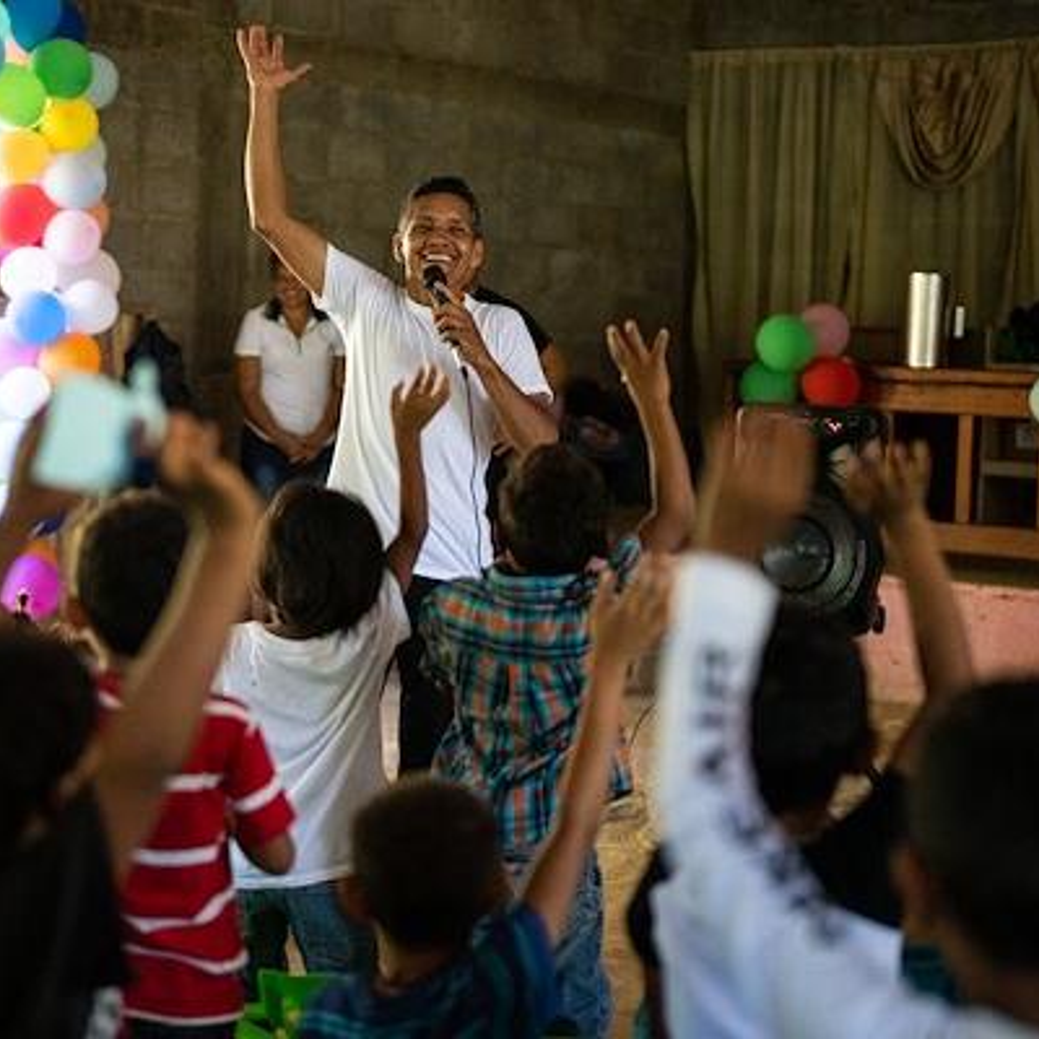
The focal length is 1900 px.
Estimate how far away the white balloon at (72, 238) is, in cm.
537.5
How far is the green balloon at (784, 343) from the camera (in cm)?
728.5
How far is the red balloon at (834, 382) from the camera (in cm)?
705.5
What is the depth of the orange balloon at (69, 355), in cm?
543.4
